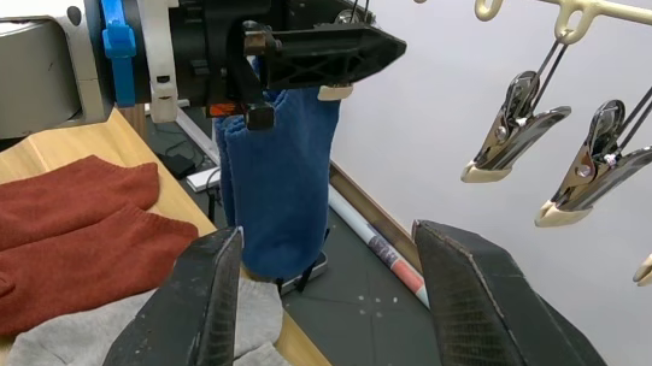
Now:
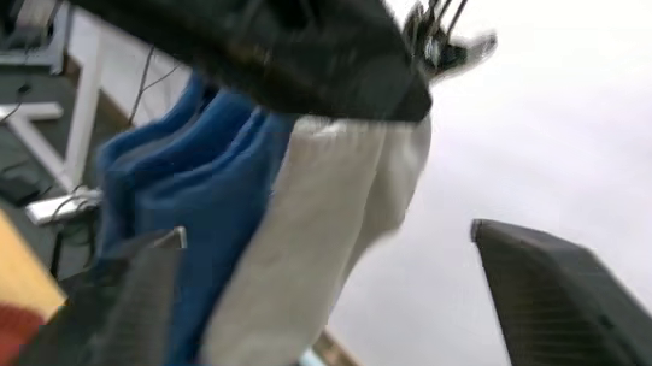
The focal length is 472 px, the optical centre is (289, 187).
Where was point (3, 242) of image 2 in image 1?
[171, 188]
